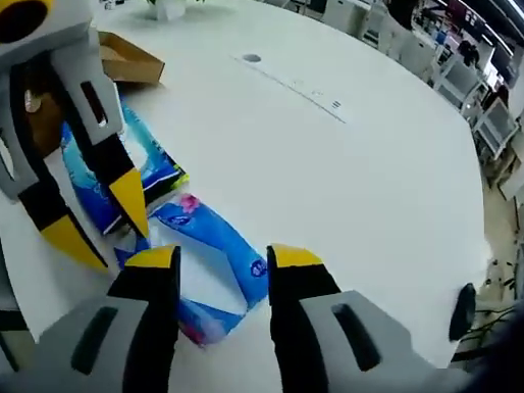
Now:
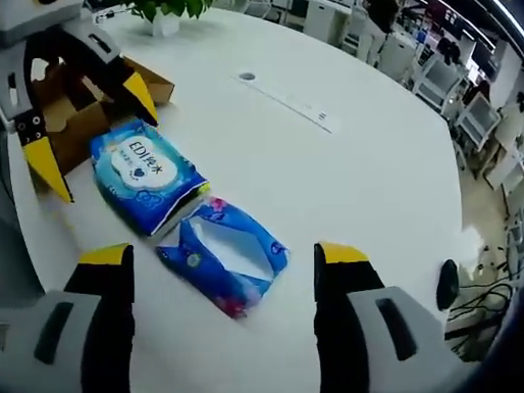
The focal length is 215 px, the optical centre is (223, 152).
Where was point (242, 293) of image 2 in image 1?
[198, 325]
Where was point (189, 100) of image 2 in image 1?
[182, 81]
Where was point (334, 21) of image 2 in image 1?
[353, 16]
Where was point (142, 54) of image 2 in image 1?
[139, 35]
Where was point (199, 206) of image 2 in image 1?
[163, 205]
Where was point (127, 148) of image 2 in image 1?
hidden
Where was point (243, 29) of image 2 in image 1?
[254, 14]
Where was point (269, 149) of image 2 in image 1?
[268, 139]
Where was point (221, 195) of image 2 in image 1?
[201, 192]
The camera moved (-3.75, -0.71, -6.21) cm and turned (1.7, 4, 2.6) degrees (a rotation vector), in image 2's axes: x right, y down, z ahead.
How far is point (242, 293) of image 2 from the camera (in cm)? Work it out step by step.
Match in image 1: (198, 325)
Lens distortion: too large to triangulate
Depth ~ 17.2 cm
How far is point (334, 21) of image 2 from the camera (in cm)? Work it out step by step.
Match in image 1: (353, 16)
Lens distortion: too large to triangulate
Depth ~ 227.5 cm
